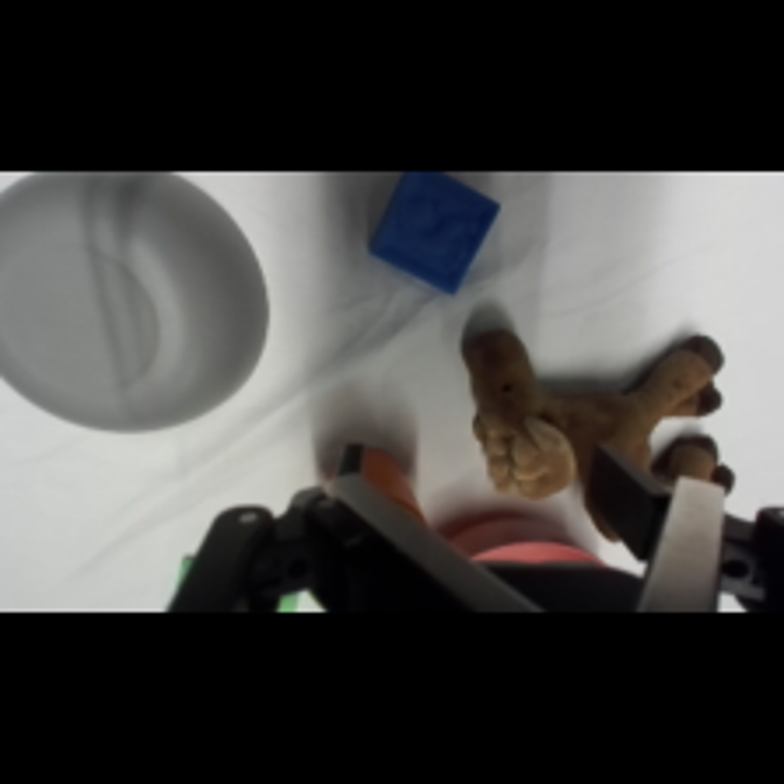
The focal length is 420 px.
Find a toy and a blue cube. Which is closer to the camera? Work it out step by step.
Toy: at (579, 421), depth: about 28.5 cm
Blue cube: at (432, 229), depth: about 23.9 cm
Depths: 23.9 < 28.5
Closer: blue cube
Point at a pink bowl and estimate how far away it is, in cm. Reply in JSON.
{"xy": [509, 526], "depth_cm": 33.2}
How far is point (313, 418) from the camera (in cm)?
32.2
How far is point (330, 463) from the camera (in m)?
0.334
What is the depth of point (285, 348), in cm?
30.4
